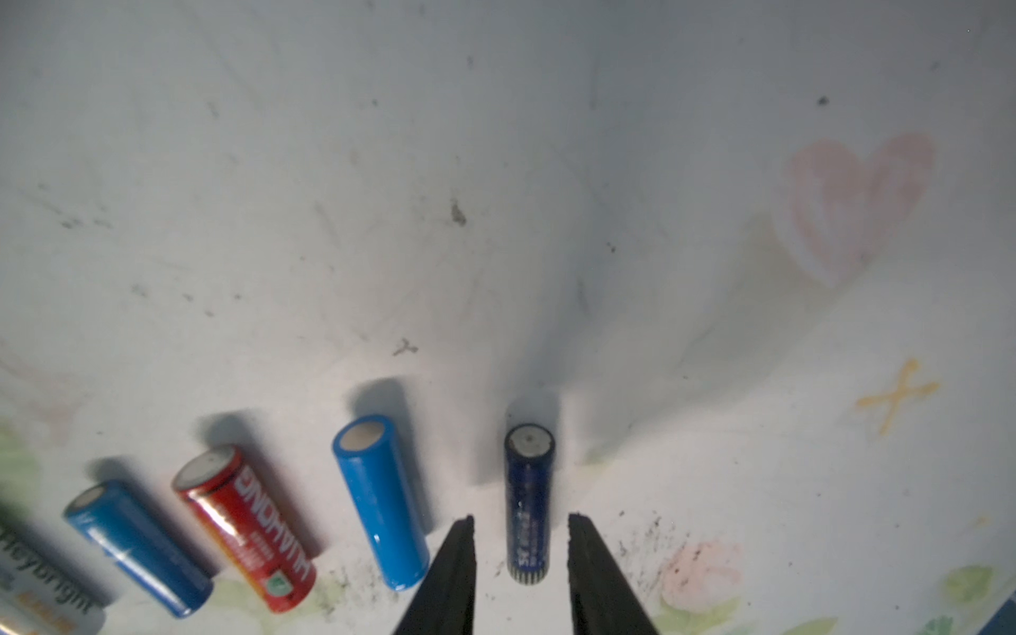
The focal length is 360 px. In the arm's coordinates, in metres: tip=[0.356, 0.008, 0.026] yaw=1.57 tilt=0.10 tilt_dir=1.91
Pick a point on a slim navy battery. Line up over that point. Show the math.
Slim navy battery: pixel (527, 501)
Spot straight below the gripper: (512, 521)
Gap right in the image ≈ 0.004 m
Gap up in the image ≈ 0.008 m
Image right, in the arm's axes = (cos(yaw), sin(yaw)) = (cos(1.57), sin(1.57)) = (0.001, 1.000)
Image up, in the arm's axes = (-sin(yaw), cos(yaw)) = (-1.000, 0.001)
Move = gap right * image right + gap up * image up = 0.004 * (0.001, 1.000) + 0.008 * (-1.000, 0.001) = (-0.008, 0.004) m
Target = tip + move = (0.356, 0.008) + (-0.008, 0.004) = (0.348, 0.012) m
Distance to move = sqrt((-0.008)^2 + 0.004^2) = 0.009 m
Lined up before the move (within 0.02 m)? 0.009 < 0.02, so yes
